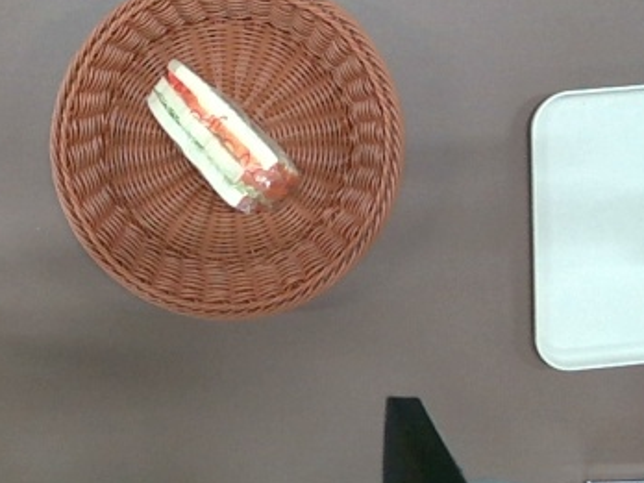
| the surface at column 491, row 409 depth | 0.706 m |
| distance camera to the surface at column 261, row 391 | 0.669 m |
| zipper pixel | zipper not found |
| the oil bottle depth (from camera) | not visible |
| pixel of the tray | column 619, row 222 |
